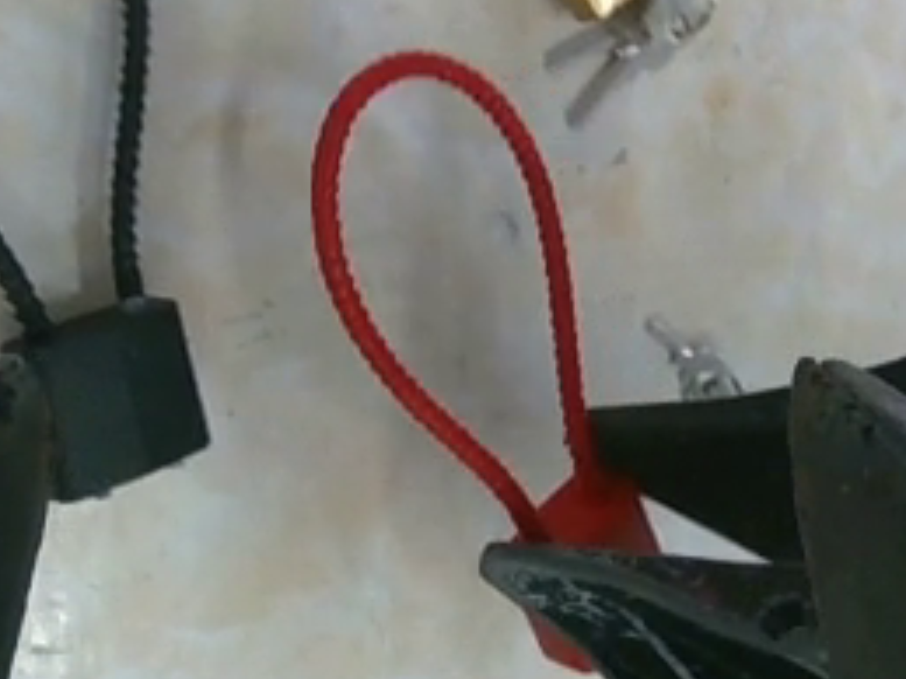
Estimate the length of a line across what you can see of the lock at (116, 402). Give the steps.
True size: about 3.3 cm
Edges: (90, 313), (138, 478)
Size in pixels = sqrt((138 - 90)^2 + (478 - 313)^2) = 172 px
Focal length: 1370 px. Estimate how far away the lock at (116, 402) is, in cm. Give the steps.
Distance from the camera = focal length * true size / size in pixels = 1370 * 3.3 / 172 = 26.3 cm
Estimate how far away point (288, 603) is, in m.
0.30
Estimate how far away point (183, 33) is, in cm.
28.2
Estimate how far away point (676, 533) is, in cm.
37.2
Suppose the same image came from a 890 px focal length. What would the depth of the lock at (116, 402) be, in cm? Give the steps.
Distance from the camera = focal length * true size / size in pixels = 890 * 3.3 / 172 = 17.1 cm
